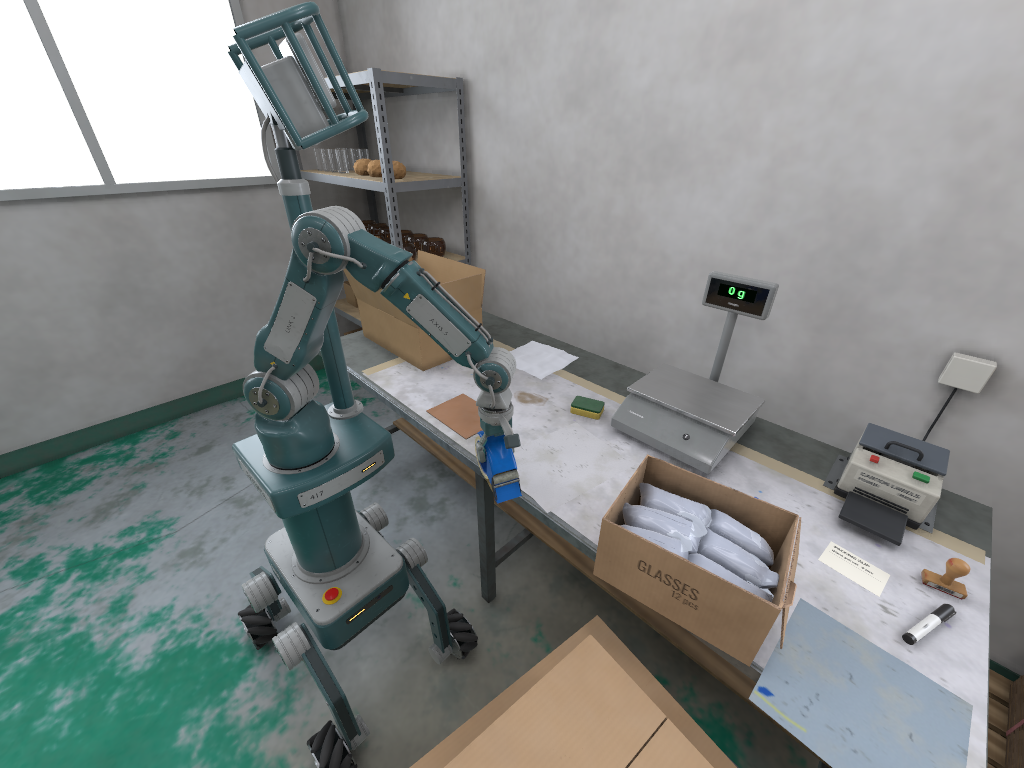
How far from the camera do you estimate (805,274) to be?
4.123ft

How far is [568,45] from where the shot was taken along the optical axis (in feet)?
4.974

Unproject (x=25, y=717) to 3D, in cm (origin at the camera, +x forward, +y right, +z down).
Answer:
(123.3, -142.7, 97.8)

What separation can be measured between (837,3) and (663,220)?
0.638m

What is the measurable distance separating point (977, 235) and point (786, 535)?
880 mm

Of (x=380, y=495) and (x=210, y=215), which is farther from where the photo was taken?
(x=210, y=215)

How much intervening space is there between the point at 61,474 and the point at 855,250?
3446 millimetres

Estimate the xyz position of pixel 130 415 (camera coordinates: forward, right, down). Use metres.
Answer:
(2.363, -2.145, 0.177)

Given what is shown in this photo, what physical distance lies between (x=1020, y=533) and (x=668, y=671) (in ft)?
3.373

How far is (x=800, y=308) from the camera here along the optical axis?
129.7 cm

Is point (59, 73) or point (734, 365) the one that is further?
point (59, 73)

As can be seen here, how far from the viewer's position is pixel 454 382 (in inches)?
58.81

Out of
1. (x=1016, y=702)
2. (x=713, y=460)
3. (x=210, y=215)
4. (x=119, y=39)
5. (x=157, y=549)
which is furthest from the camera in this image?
(x=210, y=215)

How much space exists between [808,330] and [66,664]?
2589mm

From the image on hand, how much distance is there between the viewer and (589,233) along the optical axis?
173.3cm

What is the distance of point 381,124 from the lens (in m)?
1.725

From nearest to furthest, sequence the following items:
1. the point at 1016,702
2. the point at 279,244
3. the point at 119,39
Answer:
1. the point at 1016,702
2. the point at 119,39
3. the point at 279,244

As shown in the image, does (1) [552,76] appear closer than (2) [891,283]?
No

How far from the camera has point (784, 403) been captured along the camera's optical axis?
4.690ft

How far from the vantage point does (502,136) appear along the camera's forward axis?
187.1cm

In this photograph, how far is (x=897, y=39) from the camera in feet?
3.181

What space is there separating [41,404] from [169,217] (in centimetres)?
112.4

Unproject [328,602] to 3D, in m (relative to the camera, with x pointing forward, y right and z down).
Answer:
(1.059, -0.462, 0.551)
